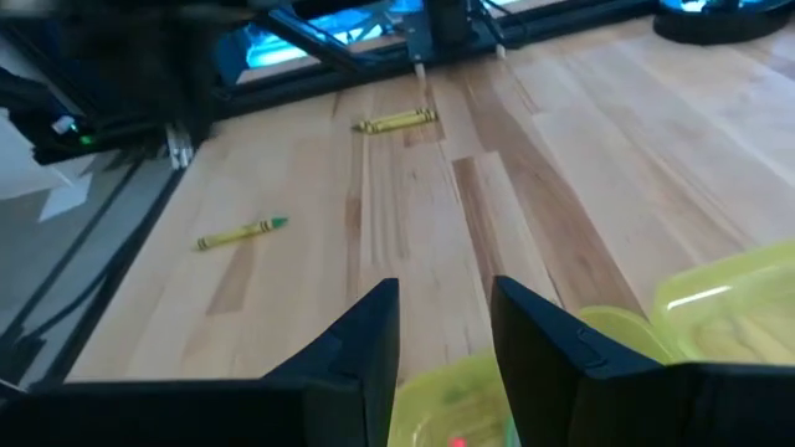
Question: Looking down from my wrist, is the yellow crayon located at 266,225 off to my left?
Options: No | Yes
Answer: Yes

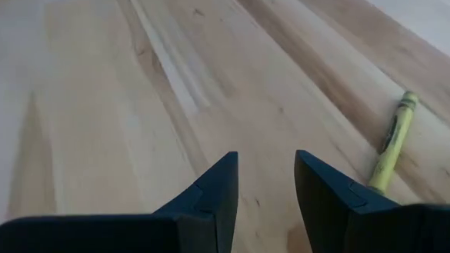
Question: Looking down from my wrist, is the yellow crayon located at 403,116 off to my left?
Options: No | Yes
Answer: No

